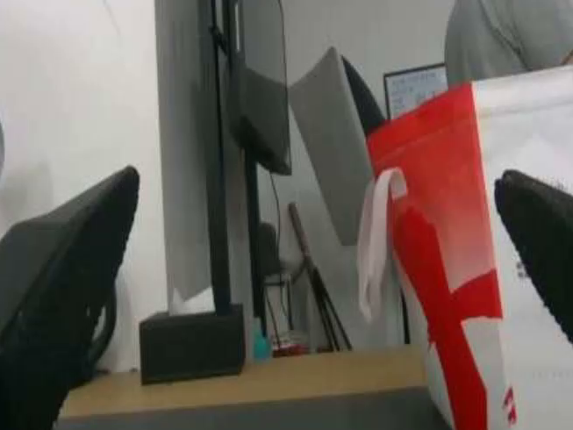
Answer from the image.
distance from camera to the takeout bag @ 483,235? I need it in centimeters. From the lens, the takeout bag @ 483,235 is about 30.7 cm away.
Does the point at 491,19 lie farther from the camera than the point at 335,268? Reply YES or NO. NO
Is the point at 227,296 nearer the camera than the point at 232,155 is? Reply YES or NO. YES
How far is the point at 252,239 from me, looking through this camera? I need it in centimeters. The point at 252,239 appears at a camera distance of 161.6 cm.
